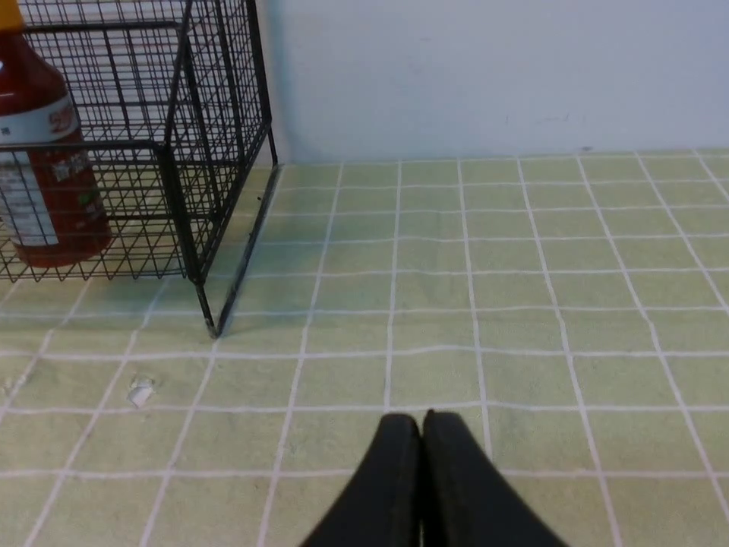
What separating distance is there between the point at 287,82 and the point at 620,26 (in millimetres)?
266

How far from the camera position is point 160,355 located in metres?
0.388

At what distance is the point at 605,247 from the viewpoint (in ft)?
1.524

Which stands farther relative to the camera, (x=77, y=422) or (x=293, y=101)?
(x=293, y=101)

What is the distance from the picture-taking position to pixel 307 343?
1.284 ft

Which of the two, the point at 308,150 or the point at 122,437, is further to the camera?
the point at 308,150

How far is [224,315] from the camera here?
1.359ft

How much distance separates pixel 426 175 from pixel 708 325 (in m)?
0.254

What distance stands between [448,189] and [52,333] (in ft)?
0.985

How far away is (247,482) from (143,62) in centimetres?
38.6

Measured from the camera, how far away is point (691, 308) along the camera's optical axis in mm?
406

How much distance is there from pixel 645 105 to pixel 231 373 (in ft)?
1.349

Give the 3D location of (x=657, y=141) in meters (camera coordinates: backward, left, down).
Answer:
(-0.588, -0.251, -0.113)

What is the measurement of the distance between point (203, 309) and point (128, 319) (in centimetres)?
5.4

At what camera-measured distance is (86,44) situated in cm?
55.6

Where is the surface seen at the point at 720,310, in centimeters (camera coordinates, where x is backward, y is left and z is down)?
(-40.2, -21.0, 2.2)

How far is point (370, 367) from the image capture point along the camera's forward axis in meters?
0.372

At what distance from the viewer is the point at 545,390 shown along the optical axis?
352 mm

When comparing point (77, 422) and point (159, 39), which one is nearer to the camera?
point (77, 422)

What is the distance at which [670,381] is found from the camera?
1.162ft

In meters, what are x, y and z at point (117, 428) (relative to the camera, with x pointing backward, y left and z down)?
(-0.344, 0.122, 0.076)
